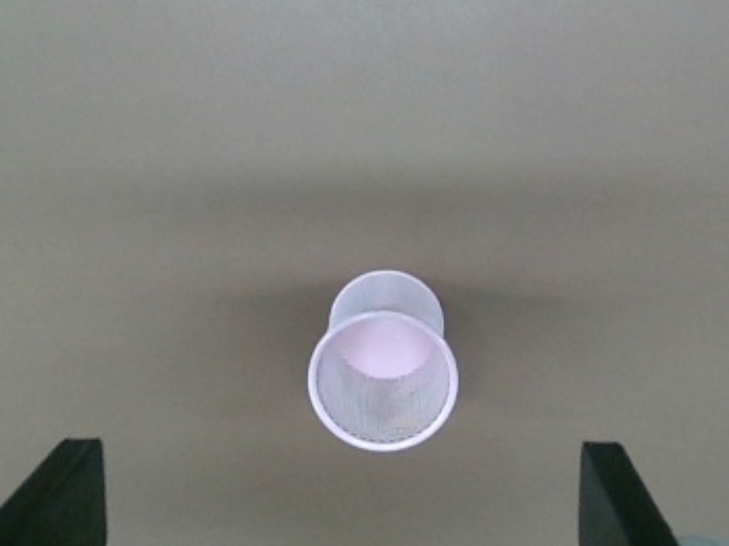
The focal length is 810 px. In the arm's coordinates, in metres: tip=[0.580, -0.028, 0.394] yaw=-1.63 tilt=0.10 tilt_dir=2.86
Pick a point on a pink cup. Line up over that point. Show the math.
Pink cup: at (384, 376)
Spot straight below the gripper: (393, 141)
Gap right in the picture: about -0.009 m
Gap up in the picture: about -0.168 m
Picture right, in the arm's axes = (cos(yaw), sin(yaw)) = (cos(-1.63), sin(-1.63)) = (-0.059, -0.998)
Picture up, in the arm's axes = (-sin(yaw), cos(yaw)) = (0.998, -0.059)
Move = gap right * picture right + gap up * picture up = -0.009 * (-0.059, -0.998) + (-0.168) * (0.998, -0.059) = (-0.167, 0.019) m
Target = tip + move = (0.580, -0.028) + (-0.167, 0.019) = (0.413, -0.009) m
Distance to move = sqrt((-0.167)^2 + 0.019^2) = 0.168 m
Lined up to begin with (within 0.02 m)? 0.168 >= 0.02, so no
